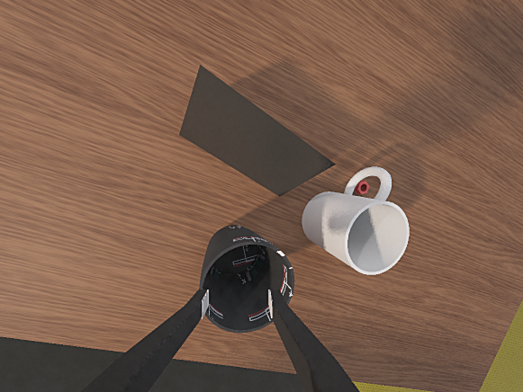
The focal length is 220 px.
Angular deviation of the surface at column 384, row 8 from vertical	90°
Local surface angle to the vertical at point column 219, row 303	5°
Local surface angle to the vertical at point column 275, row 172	30°
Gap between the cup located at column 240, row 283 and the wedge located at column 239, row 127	2.1 in
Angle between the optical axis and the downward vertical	17°
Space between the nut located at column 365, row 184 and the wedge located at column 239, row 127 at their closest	3.5 in
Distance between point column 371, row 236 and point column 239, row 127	7.8 in
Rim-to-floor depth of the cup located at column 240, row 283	3.5 in
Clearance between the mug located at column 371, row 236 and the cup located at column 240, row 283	2.1 in
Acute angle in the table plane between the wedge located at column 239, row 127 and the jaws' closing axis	31°
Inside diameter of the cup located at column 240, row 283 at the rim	3.0 in
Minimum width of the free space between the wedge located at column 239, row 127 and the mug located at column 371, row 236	1.5 in
